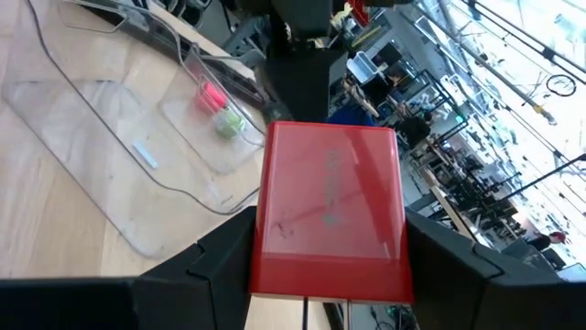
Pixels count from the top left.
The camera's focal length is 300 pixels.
Estimate the camera's range to the point at 425,26. Reply in plain English. -> From the viewpoint of this photo, the point at 425,26 is 4.89 m away.
Depth to the point at 516,115, please. Reply in plain English. -> Along the camera's viewing axis, the point at 516,115 is 4.20 m out.
For the point at 287,285 and the point at 378,59, which is farther from the camera? Reply in plain English. -> In this photo, of the point at 287,285 and the point at 378,59, the more distant one is the point at 378,59.
Give the depth of the point at 447,40 relative to the camera. Reply in plain English. -> Looking through the camera, the point at 447,40 is about 4.72 m away.
